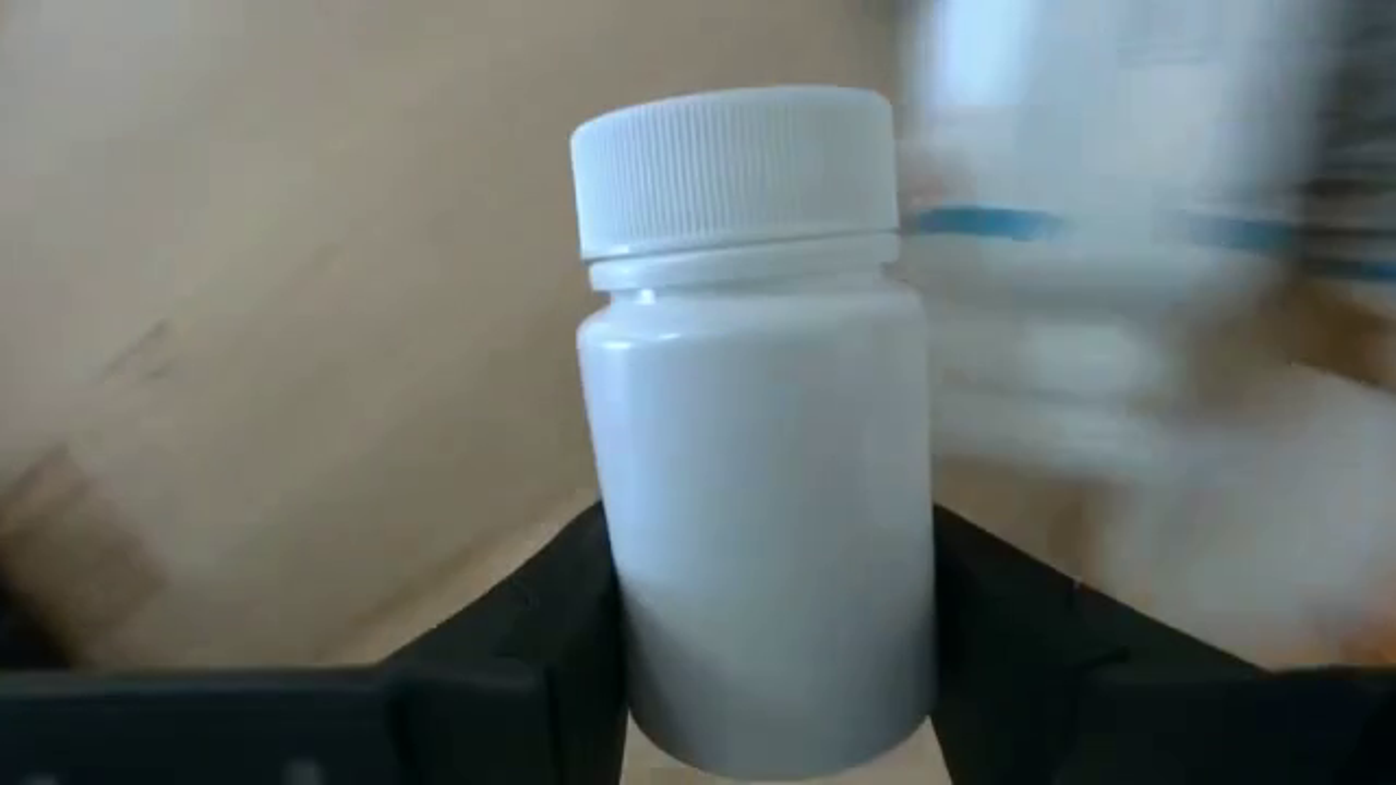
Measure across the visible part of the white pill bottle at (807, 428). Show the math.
True size ≈ 3.7 cm
Endpoints: (596, 455), (928, 414)
Size in the image = √((928 - 596)² + (455 - 414)²) = 335 px
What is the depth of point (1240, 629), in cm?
13.7
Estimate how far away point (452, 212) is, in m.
0.14
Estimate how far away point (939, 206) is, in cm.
12.7
